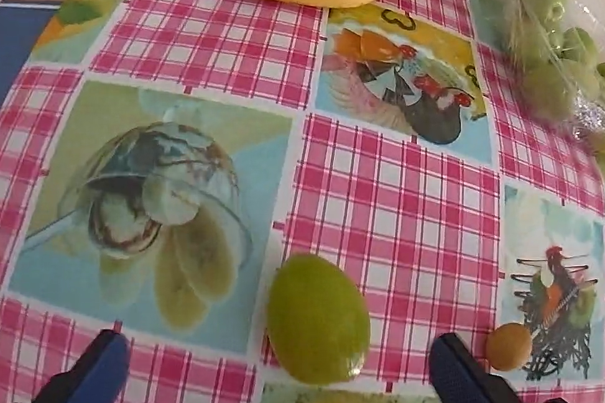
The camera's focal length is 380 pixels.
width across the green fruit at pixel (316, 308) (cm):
3.8
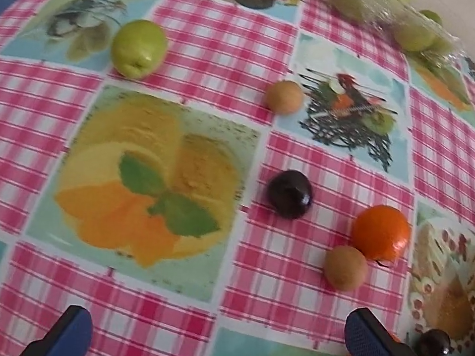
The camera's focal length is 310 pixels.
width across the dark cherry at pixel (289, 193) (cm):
2.4
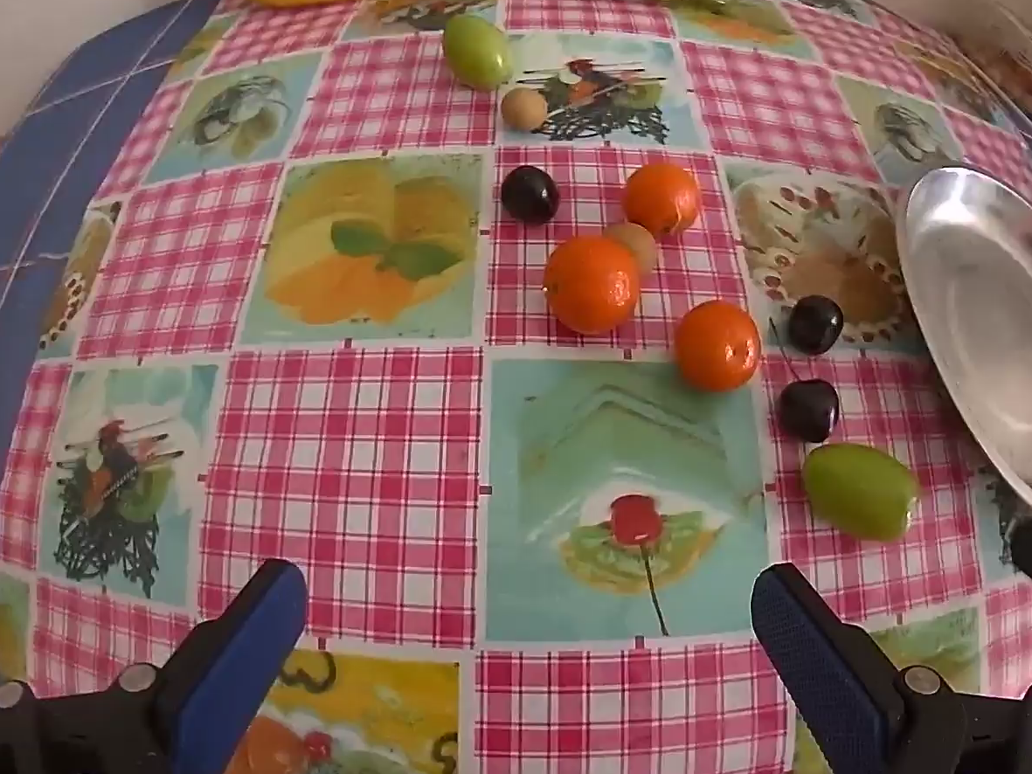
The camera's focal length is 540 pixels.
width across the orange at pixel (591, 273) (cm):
3.7
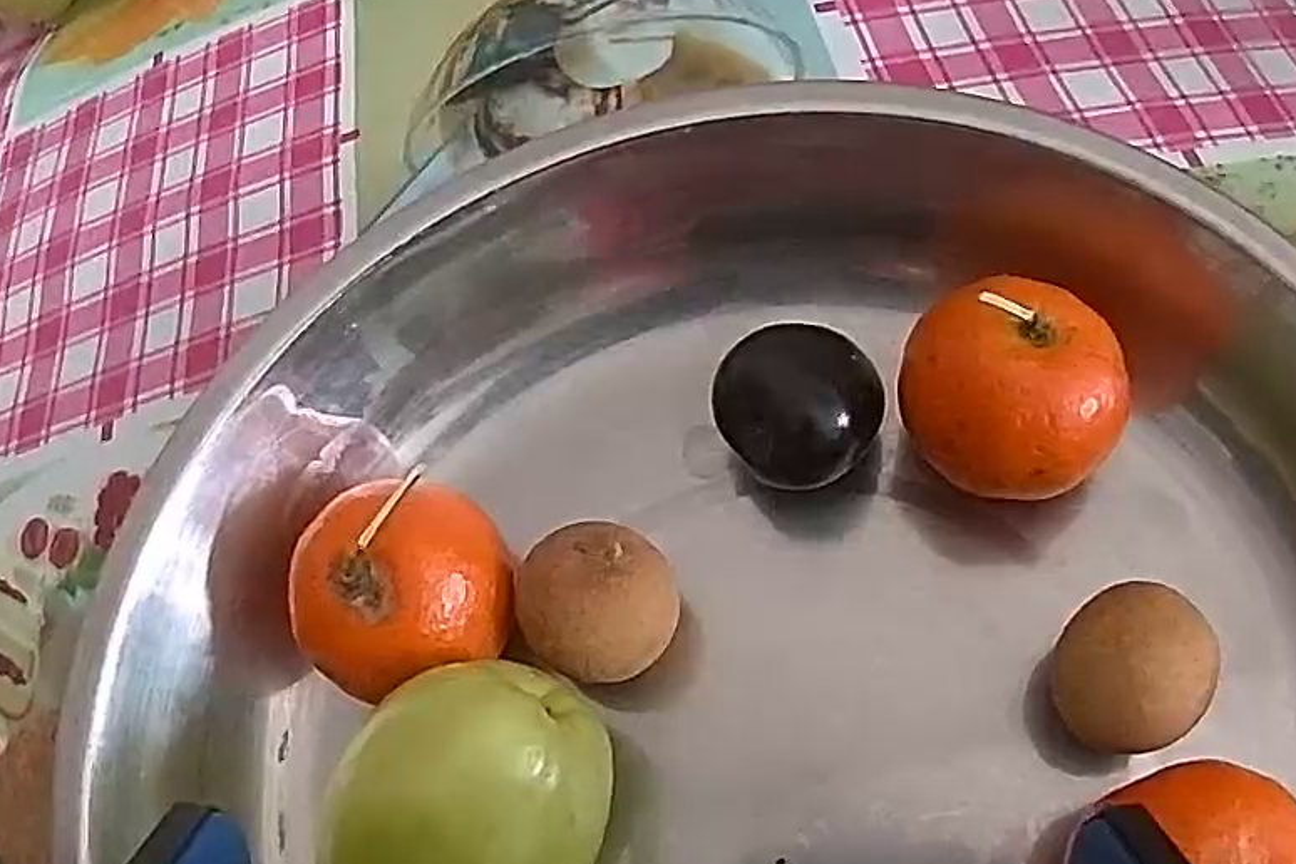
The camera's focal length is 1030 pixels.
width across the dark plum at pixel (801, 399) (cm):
2.7
